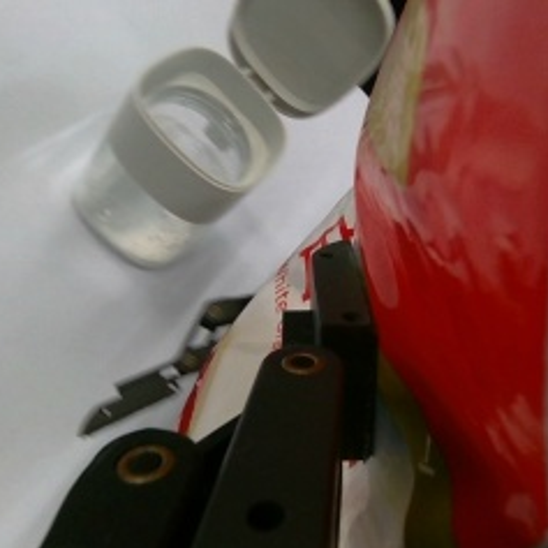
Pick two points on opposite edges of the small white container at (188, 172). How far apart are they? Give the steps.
Physical span ≈ 7.1 cm
Opposite edges: (178, 54), (279, 155)
Span in the image = √((279 − 178)² + (155 − 54)²) = 143 px
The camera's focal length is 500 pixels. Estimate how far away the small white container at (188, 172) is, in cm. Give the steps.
Depth = focal length × physical span ÷ span in the image = 500 × 7.1 ÷ 143 = 24.8 cm
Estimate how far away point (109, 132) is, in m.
0.243
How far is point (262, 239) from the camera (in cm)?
37.2
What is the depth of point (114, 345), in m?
0.279
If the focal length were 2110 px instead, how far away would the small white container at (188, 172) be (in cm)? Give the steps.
Depth = focal length × physical span ÷ span in the image = 2110 × 7.1 ÷ 143 = 104.8 cm
